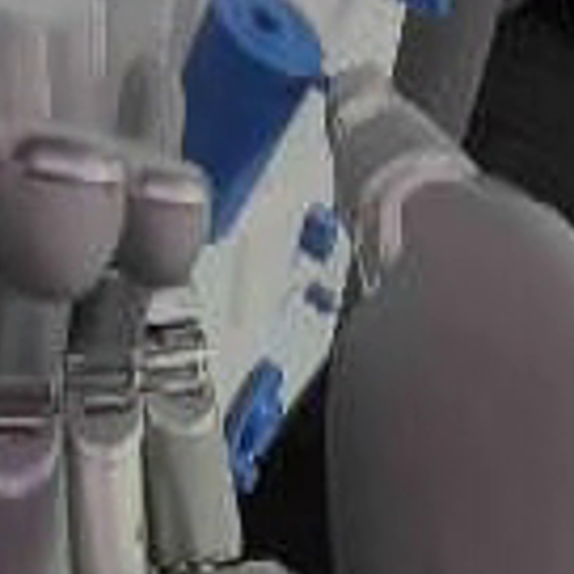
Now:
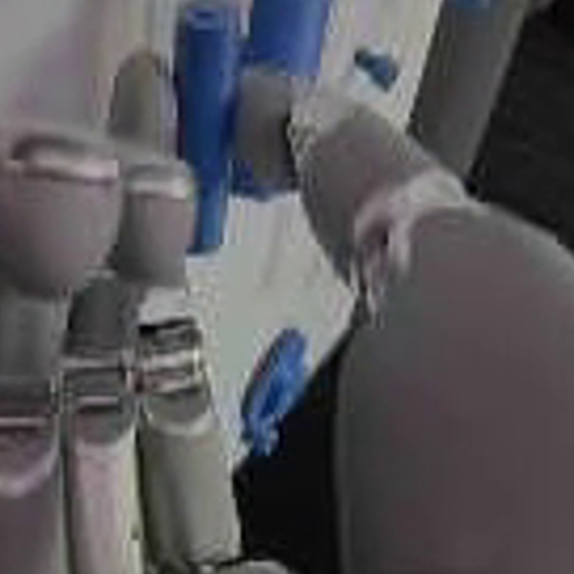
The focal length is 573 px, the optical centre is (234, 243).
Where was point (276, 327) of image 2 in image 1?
[250, 362]
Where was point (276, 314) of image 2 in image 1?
[249, 351]
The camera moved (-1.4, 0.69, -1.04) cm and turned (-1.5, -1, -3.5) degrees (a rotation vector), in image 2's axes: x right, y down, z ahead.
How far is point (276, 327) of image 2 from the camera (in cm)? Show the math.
In image 1: (250, 362)
Lens distortion: too large to triangulate
Depth by eye ≈ 34.6 cm
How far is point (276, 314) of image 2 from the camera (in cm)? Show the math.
In image 1: (249, 351)
Lens distortion: too large to triangulate
Depth by eye ≈ 33.6 cm
